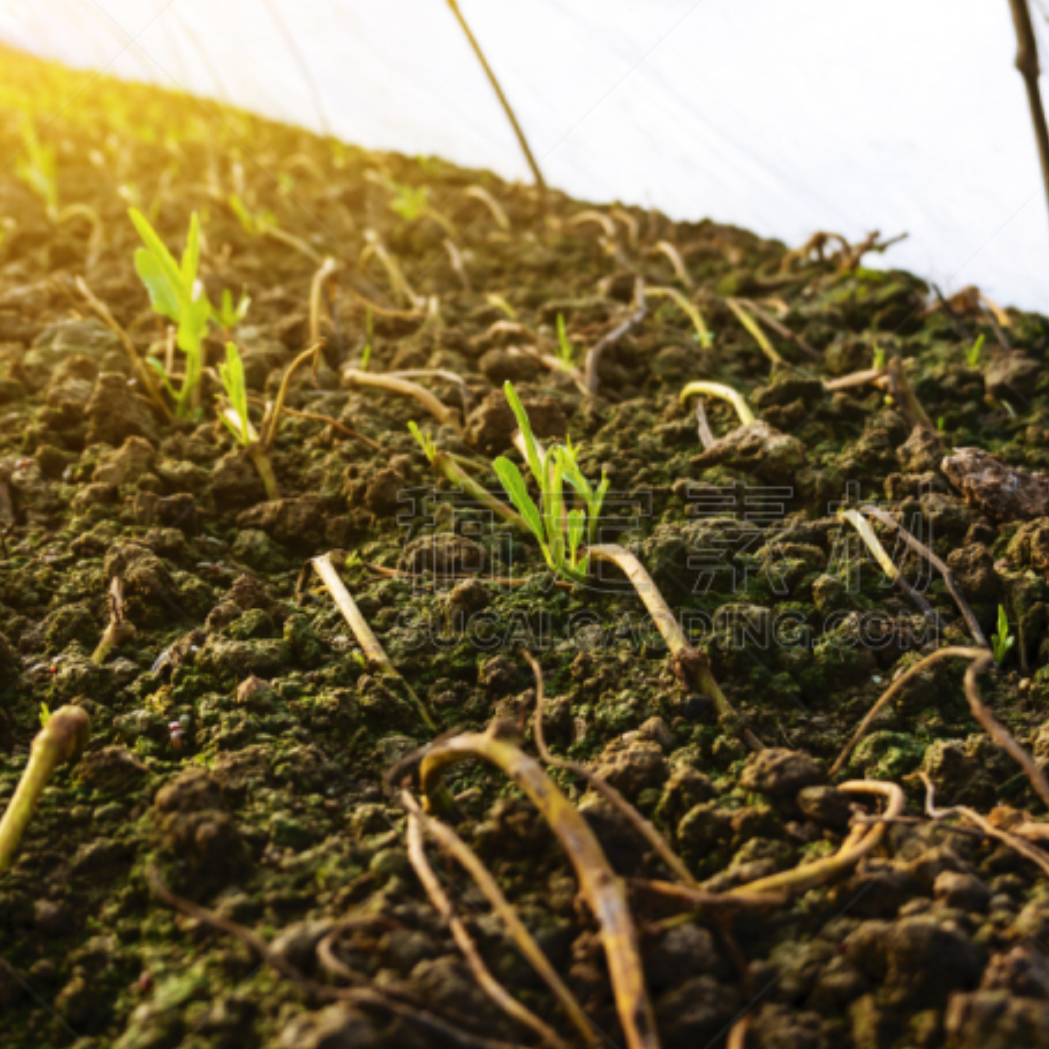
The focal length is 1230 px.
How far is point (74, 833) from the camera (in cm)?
28.7
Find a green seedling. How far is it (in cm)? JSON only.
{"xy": [176, 305], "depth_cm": 47.1}
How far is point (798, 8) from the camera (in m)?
0.60
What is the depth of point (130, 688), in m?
0.34
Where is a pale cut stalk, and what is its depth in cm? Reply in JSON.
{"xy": [593, 895], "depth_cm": 24.4}
